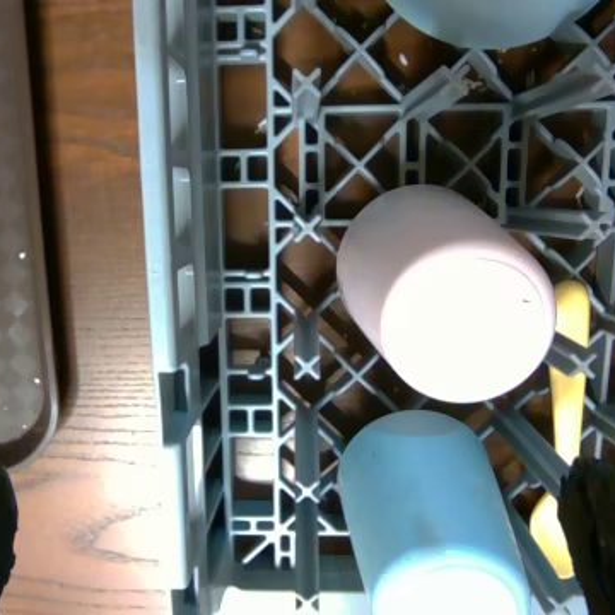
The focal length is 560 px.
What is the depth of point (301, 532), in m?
0.29
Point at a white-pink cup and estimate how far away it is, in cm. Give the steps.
Location: (443, 282)
Edges: (383, 355), (505, 233)
Span in the image = √((505 - 383)² + (355 - 233)²) = 173 px
Actual span ≈ 5.6 cm
Distance from the camera = focal length × actual span / span in the image = 560 × 5.6 / 173 = 18.1 cm
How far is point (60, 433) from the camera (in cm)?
32.9
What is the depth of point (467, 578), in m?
0.19
